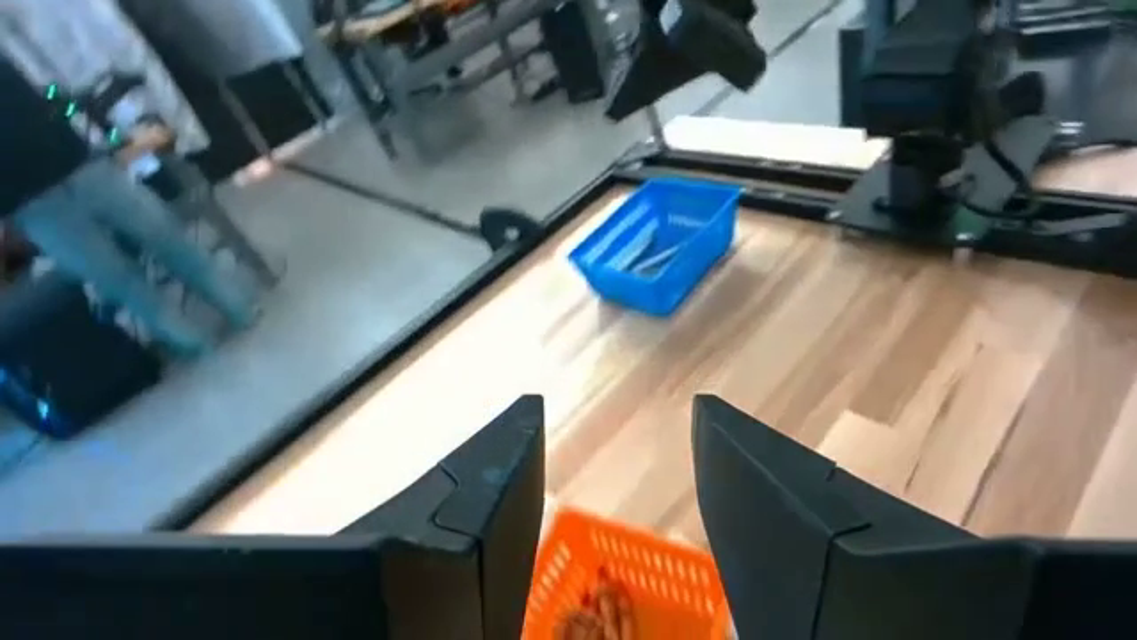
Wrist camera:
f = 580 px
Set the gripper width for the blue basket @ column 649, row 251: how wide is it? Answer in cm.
16.1 centimeters
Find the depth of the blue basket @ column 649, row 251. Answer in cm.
62.8 centimeters
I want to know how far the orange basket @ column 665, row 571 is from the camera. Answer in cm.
32.5 centimeters
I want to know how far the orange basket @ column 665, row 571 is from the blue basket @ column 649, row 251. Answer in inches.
14.8 inches
